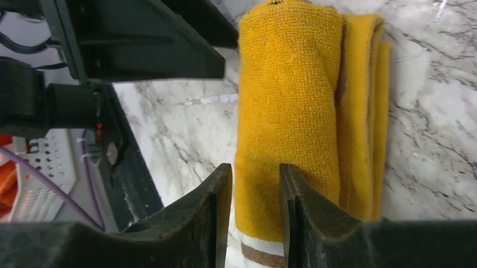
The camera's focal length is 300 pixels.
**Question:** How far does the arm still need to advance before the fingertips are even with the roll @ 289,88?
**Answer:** 2.1 centimetres.

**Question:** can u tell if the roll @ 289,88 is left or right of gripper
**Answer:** Right.

